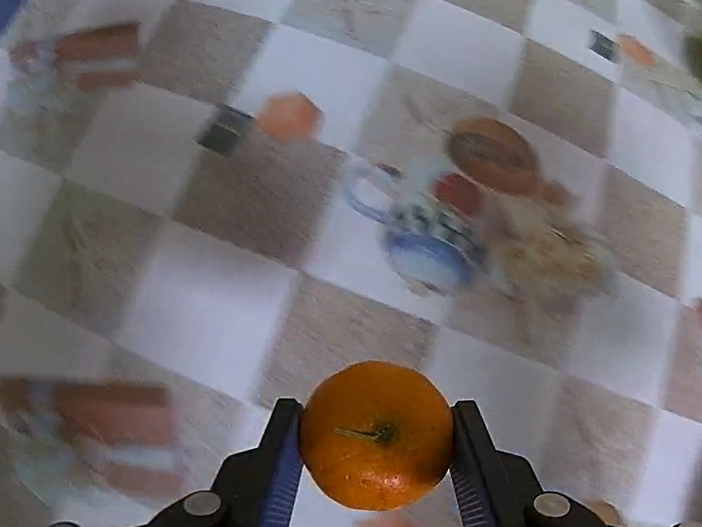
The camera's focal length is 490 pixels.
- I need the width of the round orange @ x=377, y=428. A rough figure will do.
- 4cm
